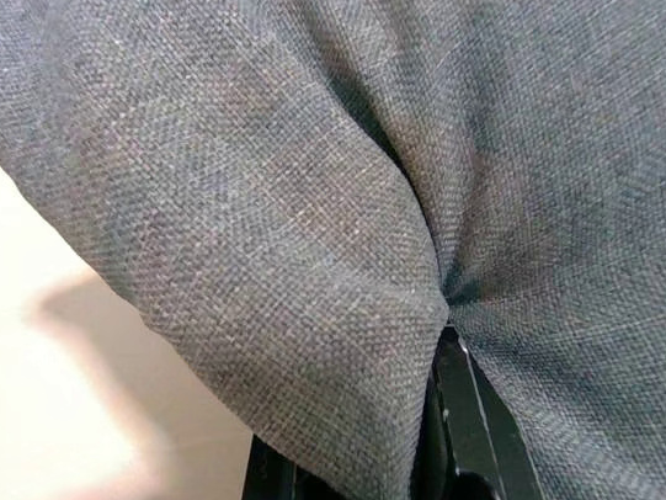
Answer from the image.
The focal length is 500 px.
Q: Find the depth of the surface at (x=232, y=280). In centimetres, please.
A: I'd say 6.0 cm.
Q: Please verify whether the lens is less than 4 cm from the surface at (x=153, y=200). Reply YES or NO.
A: NO
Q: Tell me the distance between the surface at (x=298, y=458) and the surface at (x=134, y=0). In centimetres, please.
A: roughly 6.6 cm
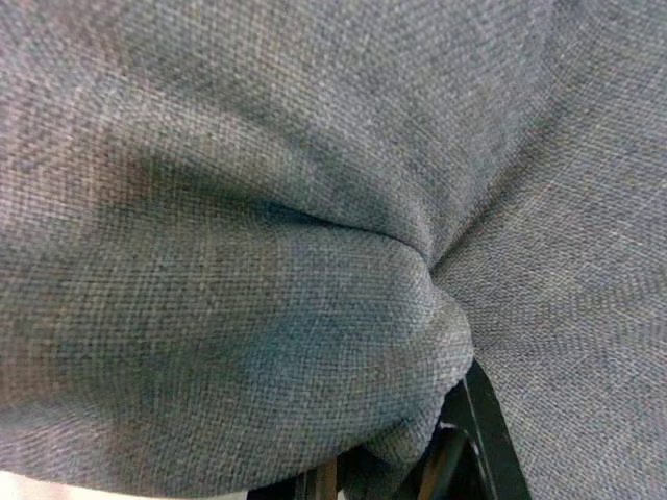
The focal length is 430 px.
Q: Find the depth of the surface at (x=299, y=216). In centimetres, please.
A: I'd say 6.4 cm.
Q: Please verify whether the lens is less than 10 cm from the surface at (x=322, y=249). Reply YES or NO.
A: YES
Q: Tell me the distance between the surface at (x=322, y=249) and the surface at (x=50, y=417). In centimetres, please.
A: roughly 4.6 cm
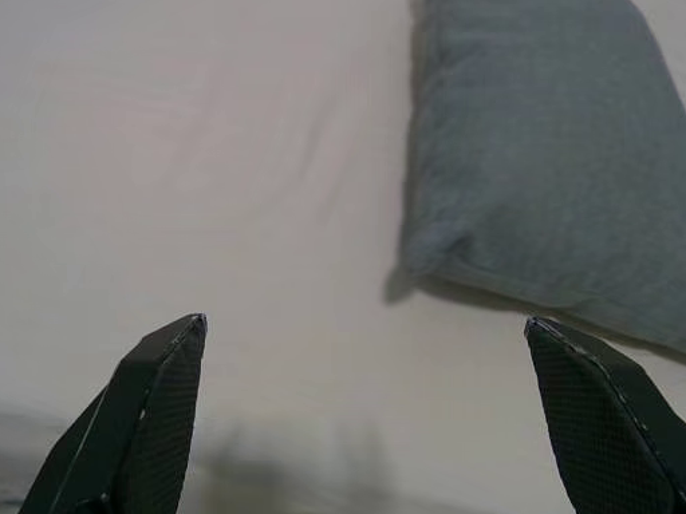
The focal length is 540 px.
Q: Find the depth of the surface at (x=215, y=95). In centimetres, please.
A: I'd say 47.9 cm.
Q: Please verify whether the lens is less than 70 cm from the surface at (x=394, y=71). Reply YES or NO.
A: YES
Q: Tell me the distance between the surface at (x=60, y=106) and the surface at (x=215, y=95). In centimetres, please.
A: roughly 13.1 cm
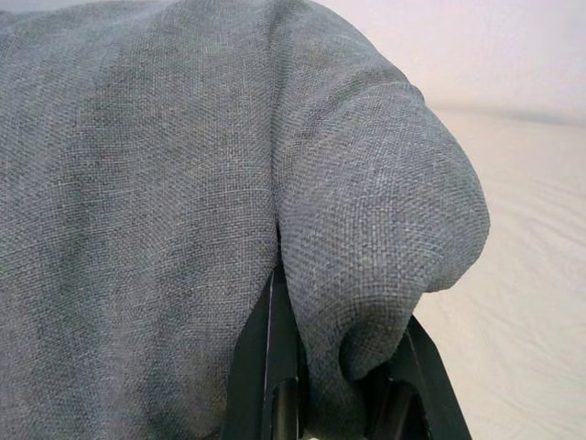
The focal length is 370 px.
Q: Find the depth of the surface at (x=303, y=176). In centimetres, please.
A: I'd say 8.9 cm.
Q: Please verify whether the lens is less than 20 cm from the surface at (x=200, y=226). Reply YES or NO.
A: YES
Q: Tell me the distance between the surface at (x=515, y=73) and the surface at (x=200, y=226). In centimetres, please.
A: roughly 82.6 cm
